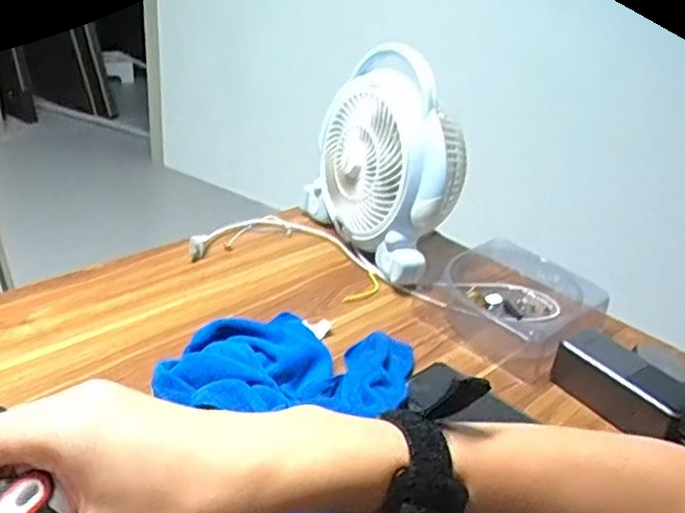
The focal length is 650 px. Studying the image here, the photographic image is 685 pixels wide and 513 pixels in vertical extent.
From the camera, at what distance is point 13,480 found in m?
0.258

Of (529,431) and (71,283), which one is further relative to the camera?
(71,283)

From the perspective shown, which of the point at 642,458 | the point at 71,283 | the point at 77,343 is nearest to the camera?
the point at 642,458

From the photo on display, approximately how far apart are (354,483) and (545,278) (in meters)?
0.621

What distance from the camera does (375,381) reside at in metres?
0.593

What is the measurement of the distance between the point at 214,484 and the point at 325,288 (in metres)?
0.555

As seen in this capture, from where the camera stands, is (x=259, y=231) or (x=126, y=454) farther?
(x=259, y=231)

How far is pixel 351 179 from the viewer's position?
0.873m

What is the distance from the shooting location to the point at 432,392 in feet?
2.227

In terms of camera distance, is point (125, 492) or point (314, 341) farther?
point (314, 341)

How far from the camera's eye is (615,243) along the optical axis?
68.9cm

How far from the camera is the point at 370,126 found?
0.843 m

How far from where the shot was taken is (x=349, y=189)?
2.897ft

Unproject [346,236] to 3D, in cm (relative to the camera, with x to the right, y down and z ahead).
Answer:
(0.5, -2.8, 90.4)

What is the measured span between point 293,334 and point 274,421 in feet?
1.236

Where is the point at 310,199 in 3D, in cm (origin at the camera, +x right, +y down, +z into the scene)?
(-4.8, -8.6, 98.3)

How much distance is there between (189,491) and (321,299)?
534 millimetres

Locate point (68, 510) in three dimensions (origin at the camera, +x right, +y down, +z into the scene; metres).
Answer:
(-0.108, 0.100, 0.258)

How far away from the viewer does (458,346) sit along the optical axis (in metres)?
0.726

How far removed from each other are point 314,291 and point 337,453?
0.517 meters

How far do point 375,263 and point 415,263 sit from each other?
0.081m

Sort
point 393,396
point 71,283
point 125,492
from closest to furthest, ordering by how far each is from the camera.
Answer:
1. point 125,492
2. point 393,396
3. point 71,283

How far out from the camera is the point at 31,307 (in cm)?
71.5
